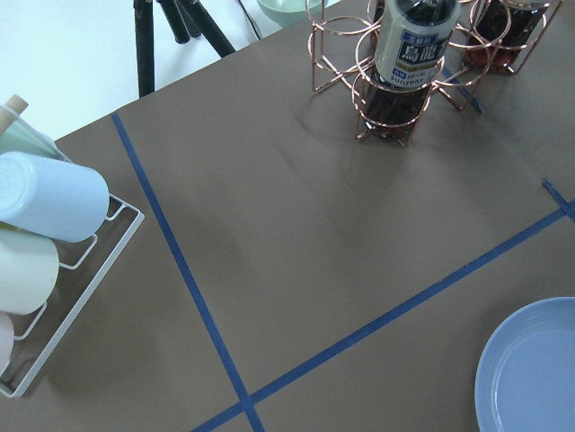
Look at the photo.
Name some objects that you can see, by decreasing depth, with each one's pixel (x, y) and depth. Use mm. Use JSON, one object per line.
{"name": "copper wire bottle rack", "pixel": [469, 57], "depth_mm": 526}
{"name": "white wire cup rack", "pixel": [84, 265], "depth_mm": 469}
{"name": "dark glass bottle", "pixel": [525, 15], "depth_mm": 453}
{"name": "blue plate", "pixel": [525, 380], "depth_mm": 400}
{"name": "cream cup", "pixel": [29, 262], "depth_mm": 358}
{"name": "dark glass bottle", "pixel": [414, 36], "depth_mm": 349}

